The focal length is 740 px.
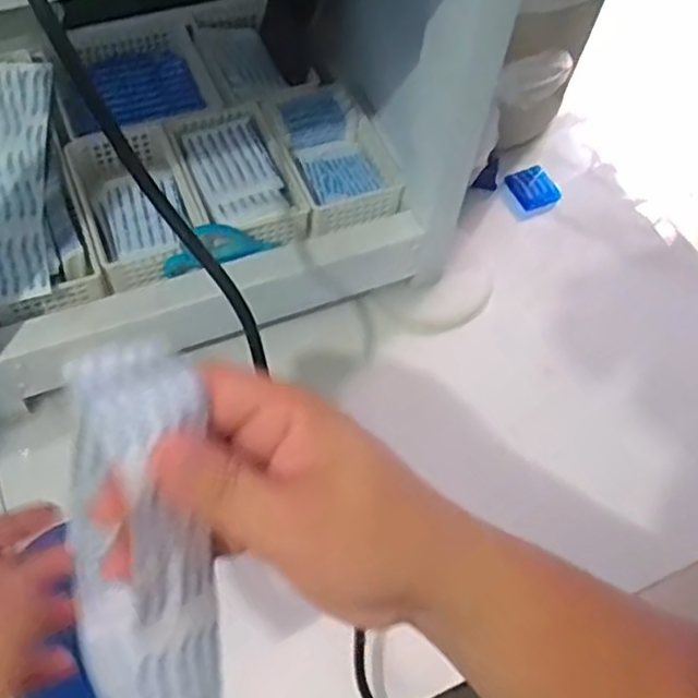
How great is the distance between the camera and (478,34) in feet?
1.340

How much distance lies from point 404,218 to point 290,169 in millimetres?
92

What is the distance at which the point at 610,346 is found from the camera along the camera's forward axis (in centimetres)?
60.7

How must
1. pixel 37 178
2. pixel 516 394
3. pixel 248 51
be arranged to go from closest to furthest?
1. pixel 37 178
2. pixel 516 394
3. pixel 248 51

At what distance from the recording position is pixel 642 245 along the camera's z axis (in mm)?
628

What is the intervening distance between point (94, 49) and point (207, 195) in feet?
0.655

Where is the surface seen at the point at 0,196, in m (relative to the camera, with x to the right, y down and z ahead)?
(-0.239, -0.104, 0.507)

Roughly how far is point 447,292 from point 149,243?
235 millimetres

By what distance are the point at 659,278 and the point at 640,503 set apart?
0.196m

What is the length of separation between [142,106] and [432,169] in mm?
261

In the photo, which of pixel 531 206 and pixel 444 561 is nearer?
pixel 444 561

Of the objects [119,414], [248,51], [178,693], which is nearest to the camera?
[119,414]

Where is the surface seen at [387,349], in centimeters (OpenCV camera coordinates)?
(3.1, 0.0, 58.6)

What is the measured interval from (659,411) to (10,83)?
566 mm

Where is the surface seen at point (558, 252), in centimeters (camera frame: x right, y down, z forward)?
(18.1, -8.3, 63.8)

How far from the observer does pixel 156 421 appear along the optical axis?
259 millimetres

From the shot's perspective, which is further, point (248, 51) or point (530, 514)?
point (248, 51)

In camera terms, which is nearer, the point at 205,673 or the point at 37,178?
the point at 205,673

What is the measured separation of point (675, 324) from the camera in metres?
0.608

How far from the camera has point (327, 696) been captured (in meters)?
0.470

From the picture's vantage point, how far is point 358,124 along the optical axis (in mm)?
589

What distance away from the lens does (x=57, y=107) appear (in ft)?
1.838

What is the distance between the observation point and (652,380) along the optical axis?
23.44 inches
